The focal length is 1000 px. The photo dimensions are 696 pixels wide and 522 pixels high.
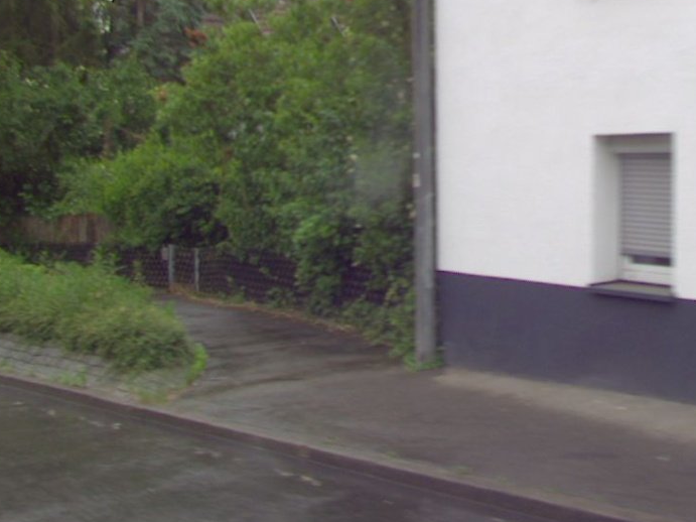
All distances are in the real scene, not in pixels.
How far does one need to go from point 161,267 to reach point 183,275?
36.7 inches

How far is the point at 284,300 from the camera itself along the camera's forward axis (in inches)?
535

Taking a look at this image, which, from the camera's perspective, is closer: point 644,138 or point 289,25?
point 644,138

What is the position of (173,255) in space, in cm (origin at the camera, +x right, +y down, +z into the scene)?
(-289, -11, 1786)

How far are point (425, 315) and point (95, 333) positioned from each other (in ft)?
11.3

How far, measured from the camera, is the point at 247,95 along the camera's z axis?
14083mm

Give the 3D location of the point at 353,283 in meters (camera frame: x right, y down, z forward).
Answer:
(0.08, 0.25, 11.46)

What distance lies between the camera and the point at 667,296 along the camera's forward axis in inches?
267

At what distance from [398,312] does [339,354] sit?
0.76m

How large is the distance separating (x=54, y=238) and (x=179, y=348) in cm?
1402

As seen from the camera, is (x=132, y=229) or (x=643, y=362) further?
(x=132, y=229)

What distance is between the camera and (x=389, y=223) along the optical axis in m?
10.1

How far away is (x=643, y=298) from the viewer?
6.82 m

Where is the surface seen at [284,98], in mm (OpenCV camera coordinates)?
(-814, -2102, 13607)

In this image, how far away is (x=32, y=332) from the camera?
11.5m

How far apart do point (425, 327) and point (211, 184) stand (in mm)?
10176

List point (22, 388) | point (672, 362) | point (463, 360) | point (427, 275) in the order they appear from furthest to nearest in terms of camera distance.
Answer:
1. point (22, 388)
2. point (427, 275)
3. point (463, 360)
4. point (672, 362)

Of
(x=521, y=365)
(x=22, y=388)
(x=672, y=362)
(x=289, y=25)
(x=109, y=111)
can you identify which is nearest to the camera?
(x=672, y=362)

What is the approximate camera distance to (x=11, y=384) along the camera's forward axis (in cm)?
1076

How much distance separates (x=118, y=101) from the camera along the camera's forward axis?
935 inches

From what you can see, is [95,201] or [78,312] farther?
[95,201]

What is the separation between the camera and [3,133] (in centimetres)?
2244

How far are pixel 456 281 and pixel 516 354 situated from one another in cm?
86
